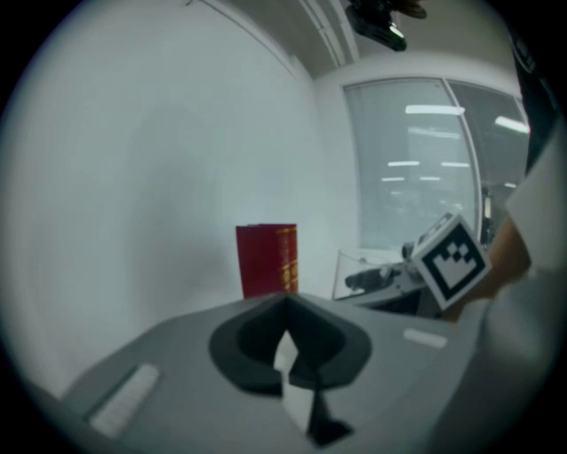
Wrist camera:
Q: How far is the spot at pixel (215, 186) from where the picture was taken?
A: About 34.8cm from the camera.
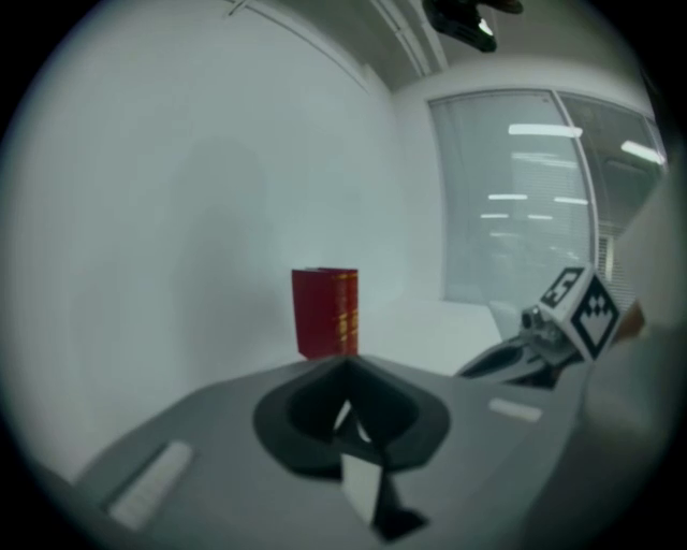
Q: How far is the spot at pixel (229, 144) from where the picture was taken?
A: About 27.5cm from the camera.
